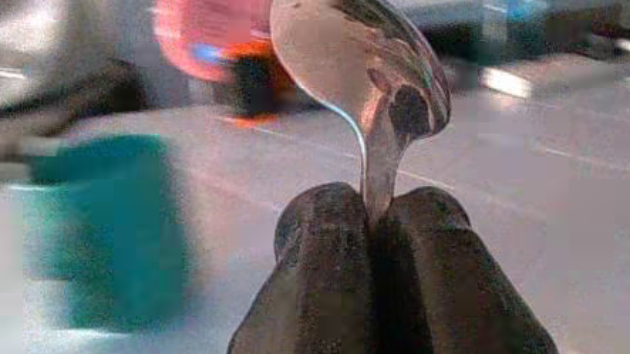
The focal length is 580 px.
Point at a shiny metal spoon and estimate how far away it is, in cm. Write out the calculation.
Pixel: (349, 49)
Endpoints: (326, 104), (429, 47)
Apparent size = sqrt((429 - 326)^2 + (104 - 47)^2) = 118 px
Real size: about 2.6 cm
Distance from the camera = focal length * real size / apparent size = 580 * 2.6 / 118 = 12.8 cm
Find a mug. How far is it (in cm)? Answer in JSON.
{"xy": [103, 229], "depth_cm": 26.5}
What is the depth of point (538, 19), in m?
0.675
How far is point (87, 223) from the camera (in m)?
0.261
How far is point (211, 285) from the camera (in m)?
0.347
